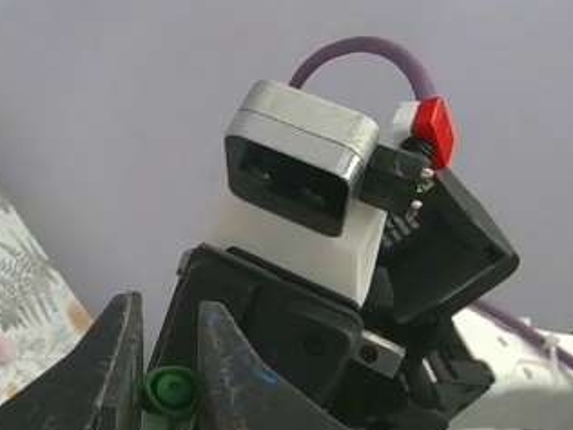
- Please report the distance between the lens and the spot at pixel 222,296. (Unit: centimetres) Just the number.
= 22.4
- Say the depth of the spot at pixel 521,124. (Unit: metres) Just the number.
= 0.737
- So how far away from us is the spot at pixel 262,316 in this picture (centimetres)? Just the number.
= 22.4
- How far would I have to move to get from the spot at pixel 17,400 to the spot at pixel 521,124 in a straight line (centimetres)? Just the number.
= 71.0
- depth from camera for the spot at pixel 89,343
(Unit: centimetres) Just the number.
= 11.0
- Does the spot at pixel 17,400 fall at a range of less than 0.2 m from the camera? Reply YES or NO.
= YES
